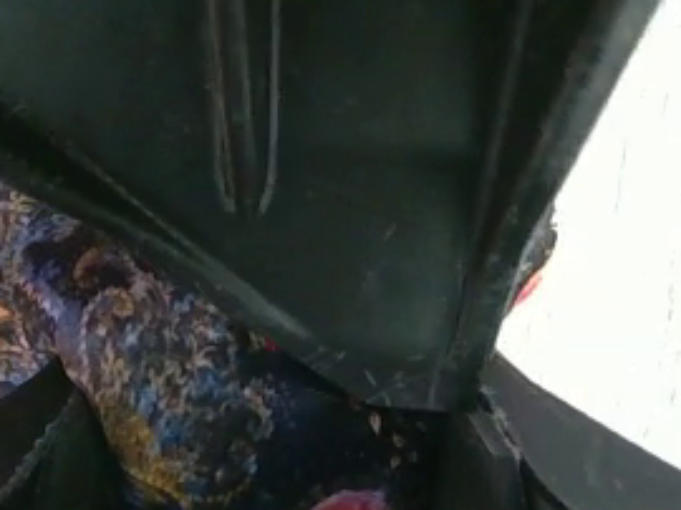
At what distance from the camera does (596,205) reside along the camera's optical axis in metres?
0.154

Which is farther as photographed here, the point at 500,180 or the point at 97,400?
the point at 97,400

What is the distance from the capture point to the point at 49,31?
0.068 meters

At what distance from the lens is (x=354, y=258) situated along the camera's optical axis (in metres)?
0.085

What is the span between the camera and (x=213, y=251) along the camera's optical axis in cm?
8.5

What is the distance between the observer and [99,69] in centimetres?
7.1

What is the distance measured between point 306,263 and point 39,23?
1.21 inches

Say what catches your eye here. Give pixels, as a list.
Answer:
- tie (215,480)

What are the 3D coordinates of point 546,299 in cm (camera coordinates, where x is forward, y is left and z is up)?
(15.8, -3.2, -0.7)

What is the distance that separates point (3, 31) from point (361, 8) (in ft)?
0.084

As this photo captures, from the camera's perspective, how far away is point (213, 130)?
0.244 feet

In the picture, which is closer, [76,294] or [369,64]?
[369,64]

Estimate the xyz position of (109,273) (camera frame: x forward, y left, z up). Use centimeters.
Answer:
(10.9, 2.6, -0.2)

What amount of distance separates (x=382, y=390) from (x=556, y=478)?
0.078ft

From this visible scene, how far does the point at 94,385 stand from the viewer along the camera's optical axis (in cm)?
10.6

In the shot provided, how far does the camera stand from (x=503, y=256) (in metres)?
0.083

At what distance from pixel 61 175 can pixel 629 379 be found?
11.2 centimetres

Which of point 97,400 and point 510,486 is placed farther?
point 97,400
